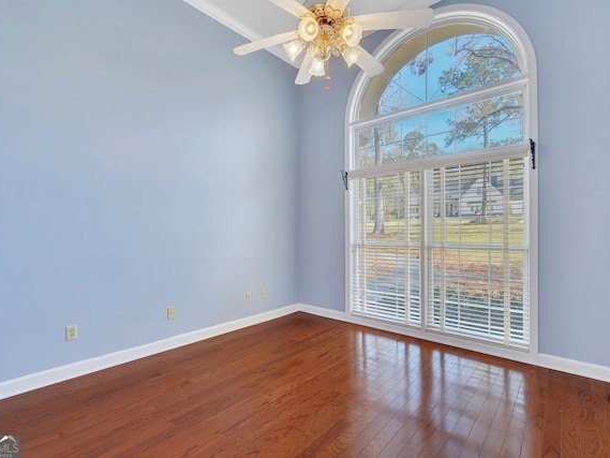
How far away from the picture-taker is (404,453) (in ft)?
5.42

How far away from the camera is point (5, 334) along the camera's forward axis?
211cm

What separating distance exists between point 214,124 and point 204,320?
2.12m

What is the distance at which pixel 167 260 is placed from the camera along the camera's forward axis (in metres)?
2.98

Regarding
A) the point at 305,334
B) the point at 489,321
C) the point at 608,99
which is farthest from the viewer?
the point at 305,334

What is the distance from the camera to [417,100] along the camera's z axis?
11.3 feet

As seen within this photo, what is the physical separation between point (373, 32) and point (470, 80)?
128 centimetres

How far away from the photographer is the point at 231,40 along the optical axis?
347cm

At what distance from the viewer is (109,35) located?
258cm

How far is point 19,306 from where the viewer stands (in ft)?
7.11

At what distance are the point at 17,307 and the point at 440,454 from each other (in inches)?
114

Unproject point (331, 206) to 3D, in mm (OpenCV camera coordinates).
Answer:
(343, -295, 4069)

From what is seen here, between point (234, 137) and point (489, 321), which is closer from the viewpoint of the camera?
point (489, 321)

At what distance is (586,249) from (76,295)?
4.04m

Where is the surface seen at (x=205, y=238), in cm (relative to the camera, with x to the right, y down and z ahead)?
(-108, 10, 329)

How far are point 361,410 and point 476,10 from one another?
3.59 metres

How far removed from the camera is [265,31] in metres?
3.60

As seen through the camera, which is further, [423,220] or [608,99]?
[423,220]

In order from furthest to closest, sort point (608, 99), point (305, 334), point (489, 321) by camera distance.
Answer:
point (305, 334) → point (489, 321) → point (608, 99)

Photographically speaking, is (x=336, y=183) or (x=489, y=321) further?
(x=336, y=183)

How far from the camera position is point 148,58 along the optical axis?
2818 millimetres

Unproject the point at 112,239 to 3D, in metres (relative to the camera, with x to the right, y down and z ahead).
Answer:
(-1.66, 0.09, 2.61)

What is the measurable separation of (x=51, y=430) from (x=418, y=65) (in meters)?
4.38
